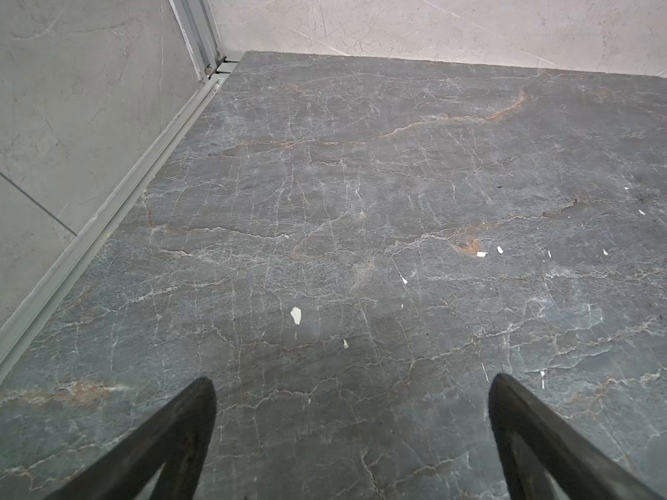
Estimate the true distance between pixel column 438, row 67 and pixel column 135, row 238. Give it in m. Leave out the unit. 0.355
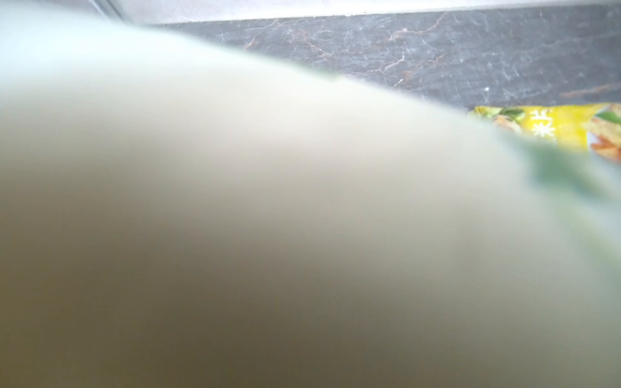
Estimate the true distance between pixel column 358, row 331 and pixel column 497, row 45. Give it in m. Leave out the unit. 0.458
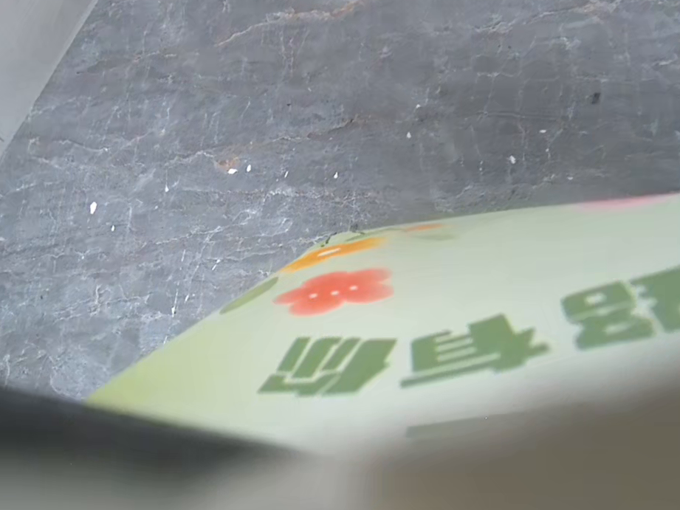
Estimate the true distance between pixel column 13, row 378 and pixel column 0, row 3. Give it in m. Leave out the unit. 0.399
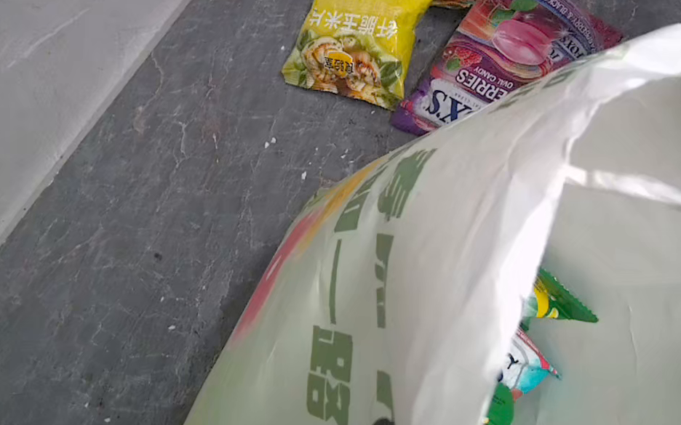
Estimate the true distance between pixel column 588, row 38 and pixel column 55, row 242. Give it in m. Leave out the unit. 0.499
